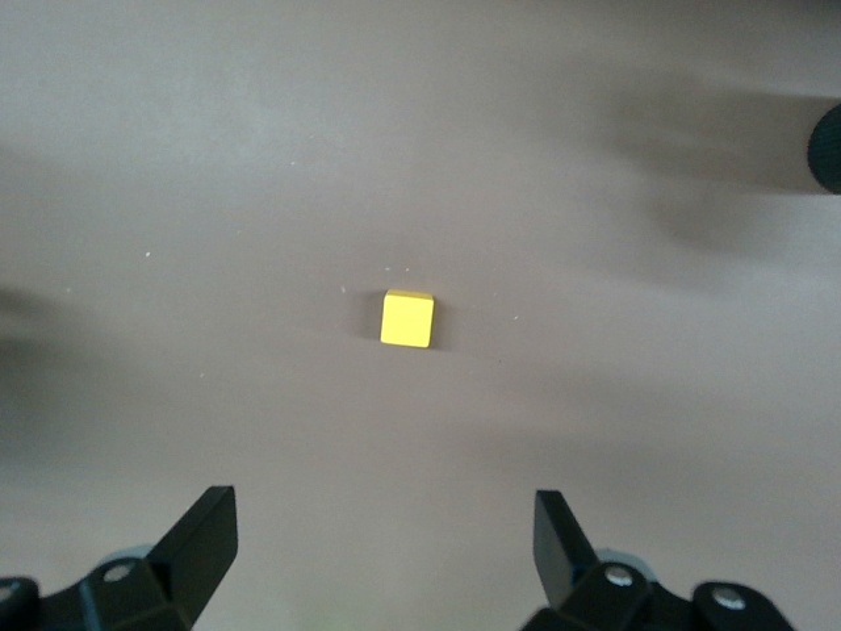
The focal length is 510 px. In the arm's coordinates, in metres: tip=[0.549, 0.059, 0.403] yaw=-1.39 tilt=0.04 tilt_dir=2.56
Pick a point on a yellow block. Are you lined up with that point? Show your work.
Yellow block: pixel (409, 320)
Going straight down, the gripper lands at: (420, 325)
Error right in the image ~ -0.011 m
Error up in the image ~ 0.005 m
Image right, in the arm's axes = (cos(yaw), sin(yaw)) = (cos(-1.39), sin(-1.39)) = (0.180, -0.984)
Image up, in the arm's axes = (-sin(yaw), cos(yaw)) = (0.984, 0.180)
Move = error right * image right + error up * image up = -0.011 * (0.180, -0.984) + 0.005 * (0.984, 0.180) = (0.003, 0.012) m
New position = tip + move = (0.549, 0.059) + (0.003, 0.012) = (0.552, 0.071) m
Length of the move = sqrt(0.003**2 + 0.012**2) = 0.012 m
Lined up (within 0.02 m)? 0.012 < 0.02, so yes
